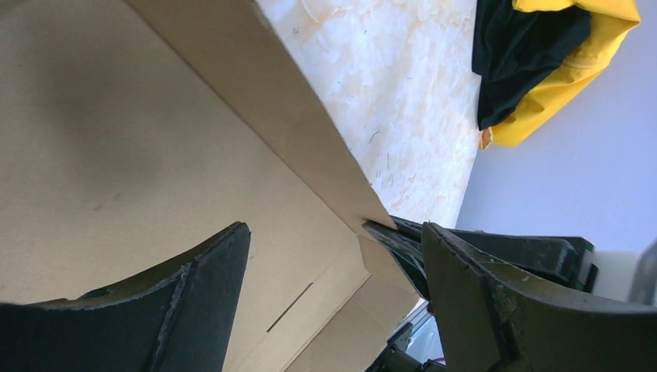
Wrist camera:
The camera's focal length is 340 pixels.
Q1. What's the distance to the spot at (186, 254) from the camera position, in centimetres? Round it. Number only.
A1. 10

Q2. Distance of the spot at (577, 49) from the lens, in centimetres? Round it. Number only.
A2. 54

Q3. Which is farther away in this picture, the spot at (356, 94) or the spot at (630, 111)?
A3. spot at (630, 111)

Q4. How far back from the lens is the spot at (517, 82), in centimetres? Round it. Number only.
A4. 56

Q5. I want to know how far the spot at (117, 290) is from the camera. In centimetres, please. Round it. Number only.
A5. 8

